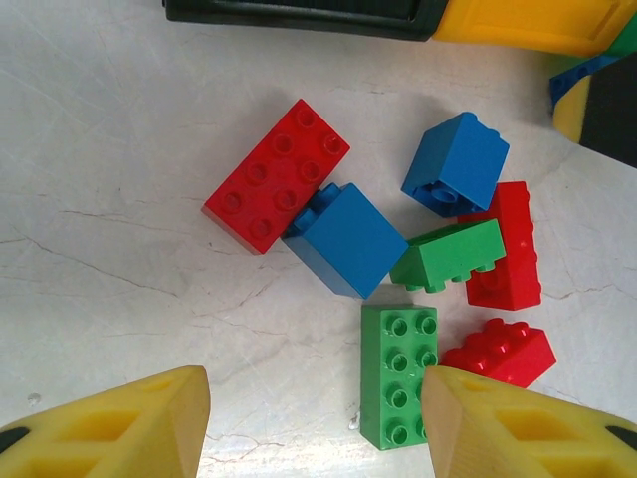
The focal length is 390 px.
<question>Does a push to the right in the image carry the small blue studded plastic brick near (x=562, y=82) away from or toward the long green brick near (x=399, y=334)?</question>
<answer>away from</answer>
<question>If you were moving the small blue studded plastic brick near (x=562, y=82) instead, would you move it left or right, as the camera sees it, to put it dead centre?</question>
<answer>left</answer>
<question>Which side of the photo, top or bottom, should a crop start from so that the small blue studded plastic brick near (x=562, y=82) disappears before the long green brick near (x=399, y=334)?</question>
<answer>top</answer>
